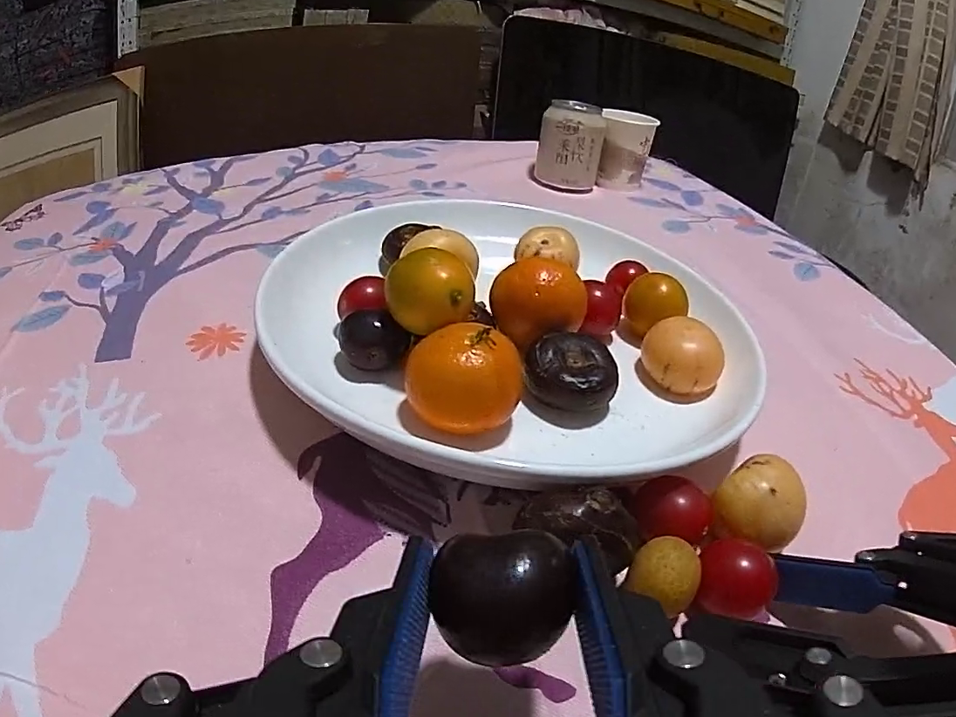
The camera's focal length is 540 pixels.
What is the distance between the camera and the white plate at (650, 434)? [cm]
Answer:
23.3 cm
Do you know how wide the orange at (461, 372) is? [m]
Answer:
0.044 m
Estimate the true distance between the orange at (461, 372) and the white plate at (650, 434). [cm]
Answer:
9.3 cm
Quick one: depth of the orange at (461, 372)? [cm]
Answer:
19.4 cm
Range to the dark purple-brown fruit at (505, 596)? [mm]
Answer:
106 mm
